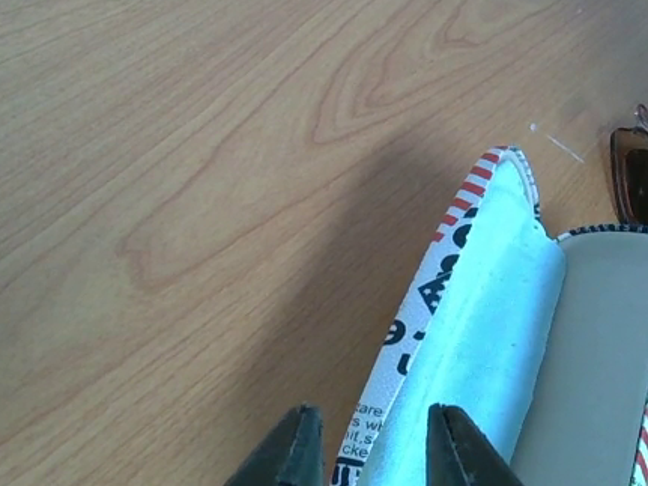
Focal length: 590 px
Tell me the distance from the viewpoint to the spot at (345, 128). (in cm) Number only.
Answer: 25.8
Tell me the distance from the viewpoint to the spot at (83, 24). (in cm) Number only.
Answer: 24.3
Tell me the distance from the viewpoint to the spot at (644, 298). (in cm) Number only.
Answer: 20.9
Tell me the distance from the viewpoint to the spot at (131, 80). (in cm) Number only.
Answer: 23.9
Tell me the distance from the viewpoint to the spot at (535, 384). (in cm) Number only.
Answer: 22.1
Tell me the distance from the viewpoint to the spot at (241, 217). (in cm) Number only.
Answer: 22.9
